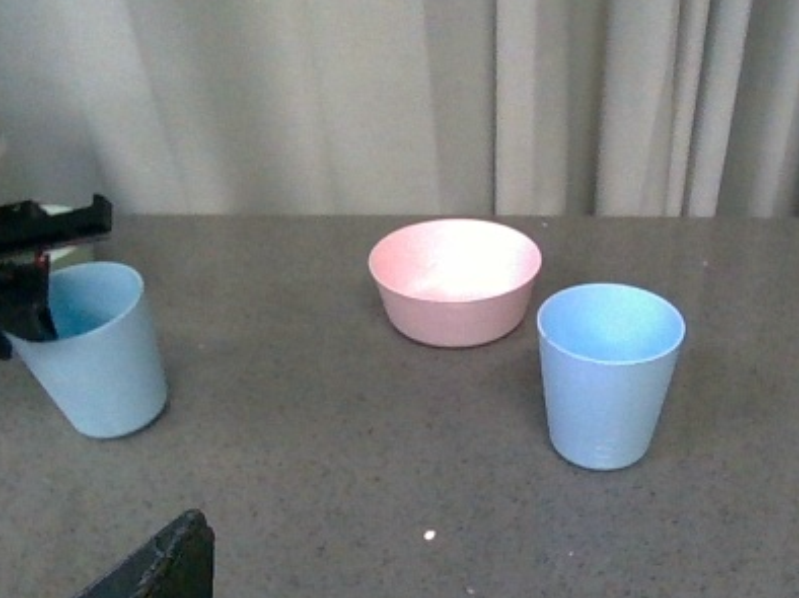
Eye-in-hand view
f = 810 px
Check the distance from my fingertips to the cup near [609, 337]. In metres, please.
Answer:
About 0.370 m.
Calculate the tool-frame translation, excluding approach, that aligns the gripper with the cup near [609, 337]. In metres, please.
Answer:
0.066 m right and 0.157 m down.
